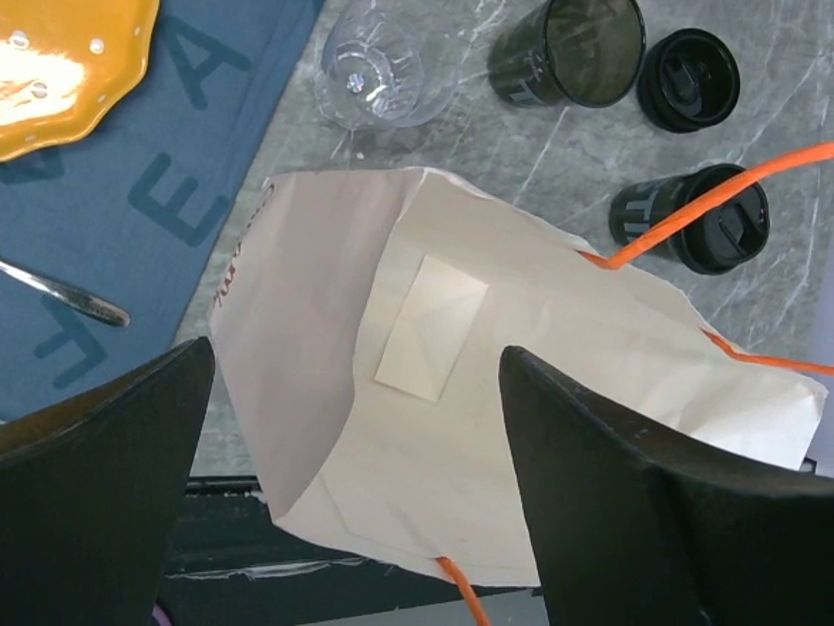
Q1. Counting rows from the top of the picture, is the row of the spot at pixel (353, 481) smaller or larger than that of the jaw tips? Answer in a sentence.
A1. The row number is larger for the spot at pixel (353, 481).

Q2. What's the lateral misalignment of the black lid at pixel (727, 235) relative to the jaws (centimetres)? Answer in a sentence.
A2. For the fingers to line up with the black lid at pixel (727, 235), the hand should shift 27.7 cm right.

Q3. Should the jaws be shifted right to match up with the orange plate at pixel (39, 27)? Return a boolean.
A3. false

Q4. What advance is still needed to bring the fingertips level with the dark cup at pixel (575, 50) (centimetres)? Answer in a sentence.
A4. Along the gripper's pointing direction, the dark cup at pixel (575, 50) lies ahead of the fingertips by 34.7 cm.

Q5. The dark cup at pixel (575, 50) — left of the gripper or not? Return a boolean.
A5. false

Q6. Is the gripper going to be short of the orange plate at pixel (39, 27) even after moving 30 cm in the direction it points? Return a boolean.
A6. false

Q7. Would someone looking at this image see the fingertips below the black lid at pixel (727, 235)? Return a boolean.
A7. True.

